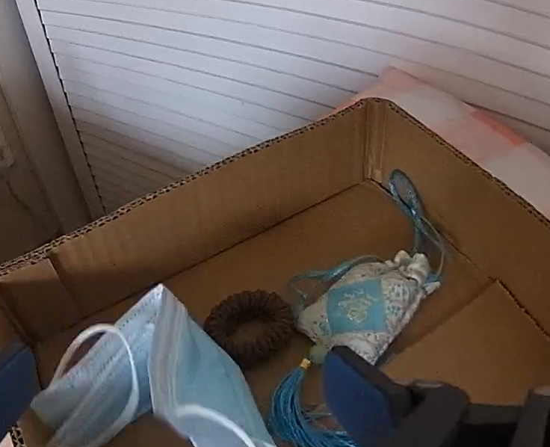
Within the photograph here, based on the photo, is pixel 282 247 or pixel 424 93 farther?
pixel 424 93

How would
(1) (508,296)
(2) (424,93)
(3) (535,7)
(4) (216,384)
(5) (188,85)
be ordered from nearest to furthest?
(4) (216,384), (1) (508,296), (3) (535,7), (2) (424,93), (5) (188,85)

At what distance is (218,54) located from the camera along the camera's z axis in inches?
23.60

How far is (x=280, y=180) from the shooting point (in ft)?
1.059

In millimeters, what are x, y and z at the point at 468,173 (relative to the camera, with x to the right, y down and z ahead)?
(104, -26, 285)

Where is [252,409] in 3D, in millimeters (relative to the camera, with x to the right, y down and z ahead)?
(-8, 80, 232)

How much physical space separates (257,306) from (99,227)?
0.090 metres

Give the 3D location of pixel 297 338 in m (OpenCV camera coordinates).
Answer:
(0.012, 0.058, 0.281)

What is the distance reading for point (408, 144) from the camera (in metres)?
0.321

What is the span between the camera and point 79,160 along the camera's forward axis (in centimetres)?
94.3

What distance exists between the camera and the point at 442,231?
32.5 centimetres

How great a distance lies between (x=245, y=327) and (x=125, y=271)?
0.072 meters

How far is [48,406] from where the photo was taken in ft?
0.711

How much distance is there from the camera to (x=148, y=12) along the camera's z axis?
61.3 centimetres

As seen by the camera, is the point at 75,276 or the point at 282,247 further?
the point at 282,247

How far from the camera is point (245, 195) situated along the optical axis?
0.314m

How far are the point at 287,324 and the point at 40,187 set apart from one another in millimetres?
800

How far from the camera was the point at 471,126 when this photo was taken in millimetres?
422

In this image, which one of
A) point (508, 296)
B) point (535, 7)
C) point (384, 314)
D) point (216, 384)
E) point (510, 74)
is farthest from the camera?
point (510, 74)

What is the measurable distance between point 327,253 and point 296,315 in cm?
5.3

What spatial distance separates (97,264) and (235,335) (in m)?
0.081

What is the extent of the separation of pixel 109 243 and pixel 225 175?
71 mm

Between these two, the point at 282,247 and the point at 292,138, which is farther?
the point at 282,247
